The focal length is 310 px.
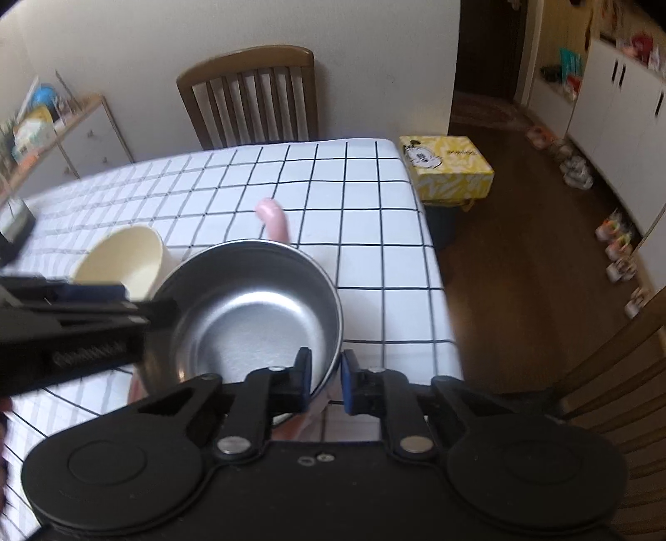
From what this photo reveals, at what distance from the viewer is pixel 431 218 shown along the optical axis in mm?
1002

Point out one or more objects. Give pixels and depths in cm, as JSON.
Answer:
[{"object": "cream bowl", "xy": [125, 258], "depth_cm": 25.8}, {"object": "yellow box", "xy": [450, 167], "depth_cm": 86.4}]

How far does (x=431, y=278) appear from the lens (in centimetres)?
25.0

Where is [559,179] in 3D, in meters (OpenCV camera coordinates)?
(1.444, -0.647, 1.446)

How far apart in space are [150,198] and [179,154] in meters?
0.902

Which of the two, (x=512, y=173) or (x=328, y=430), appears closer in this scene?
(x=328, y=430)

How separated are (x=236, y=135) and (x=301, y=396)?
1092 mm

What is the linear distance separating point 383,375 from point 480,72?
9.221 feet

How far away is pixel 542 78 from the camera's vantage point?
5.140 feet

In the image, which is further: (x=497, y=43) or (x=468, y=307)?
(x=497, y=43)

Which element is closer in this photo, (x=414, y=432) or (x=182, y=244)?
(x=414, y=432)

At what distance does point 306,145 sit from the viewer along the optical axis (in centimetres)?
38.4

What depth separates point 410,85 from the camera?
0.833 metres

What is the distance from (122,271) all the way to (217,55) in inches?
34.12

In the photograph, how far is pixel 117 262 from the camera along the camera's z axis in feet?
0.833

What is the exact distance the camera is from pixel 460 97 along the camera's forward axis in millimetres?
2051

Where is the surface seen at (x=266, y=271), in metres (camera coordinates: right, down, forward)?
(-0.036, -0.007, 0.184)

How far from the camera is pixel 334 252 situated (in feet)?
0.901
